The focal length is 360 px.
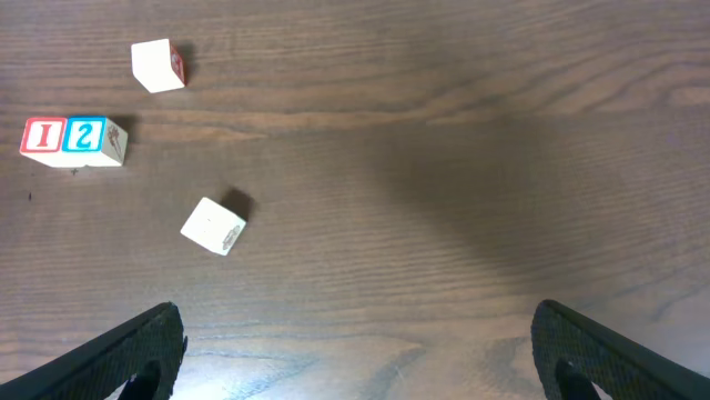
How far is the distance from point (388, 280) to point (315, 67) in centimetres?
19.8

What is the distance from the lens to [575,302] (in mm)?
278

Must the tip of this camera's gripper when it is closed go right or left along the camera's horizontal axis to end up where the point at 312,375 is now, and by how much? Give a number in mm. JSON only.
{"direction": "left", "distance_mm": 28}

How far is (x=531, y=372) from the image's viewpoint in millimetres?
265

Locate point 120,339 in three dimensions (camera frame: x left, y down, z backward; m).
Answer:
(0.049, 0.030, -0.076)

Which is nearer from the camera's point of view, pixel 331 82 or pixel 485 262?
pixel 485 262

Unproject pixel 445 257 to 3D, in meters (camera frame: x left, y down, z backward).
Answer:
(-0.074, 0.046, -0.285)

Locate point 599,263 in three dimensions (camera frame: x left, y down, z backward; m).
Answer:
(-0.199, 0.052, -0.286)

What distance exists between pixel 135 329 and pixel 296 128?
246mm

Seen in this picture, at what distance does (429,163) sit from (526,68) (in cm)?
13.4

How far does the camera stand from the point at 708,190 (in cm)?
30.4

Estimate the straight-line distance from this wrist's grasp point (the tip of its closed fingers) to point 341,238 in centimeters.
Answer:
19.3

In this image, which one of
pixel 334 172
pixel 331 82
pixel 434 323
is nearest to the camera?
pixel 434 323

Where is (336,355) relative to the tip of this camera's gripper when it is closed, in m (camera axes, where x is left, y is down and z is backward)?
(0.011, 0.081, -0.171)

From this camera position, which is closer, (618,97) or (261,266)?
(261,266)

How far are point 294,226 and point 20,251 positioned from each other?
0.705 feet

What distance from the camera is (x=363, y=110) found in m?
0.316

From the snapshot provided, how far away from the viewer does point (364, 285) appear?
10.96 inches

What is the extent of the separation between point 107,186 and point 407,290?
258mm

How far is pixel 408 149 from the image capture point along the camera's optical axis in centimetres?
30.7

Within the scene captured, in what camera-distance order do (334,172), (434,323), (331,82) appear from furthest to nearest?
(331,82) → (334,172) → (434,323)

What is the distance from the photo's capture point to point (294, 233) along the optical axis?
0.287 metres

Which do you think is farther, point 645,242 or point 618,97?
point 618,97

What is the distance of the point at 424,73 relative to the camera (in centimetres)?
32.6

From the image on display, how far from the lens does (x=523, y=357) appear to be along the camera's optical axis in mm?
267

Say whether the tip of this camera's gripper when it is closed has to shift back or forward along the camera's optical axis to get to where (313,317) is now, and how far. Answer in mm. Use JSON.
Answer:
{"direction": "forward", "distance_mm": 177}

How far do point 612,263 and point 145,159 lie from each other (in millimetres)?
392
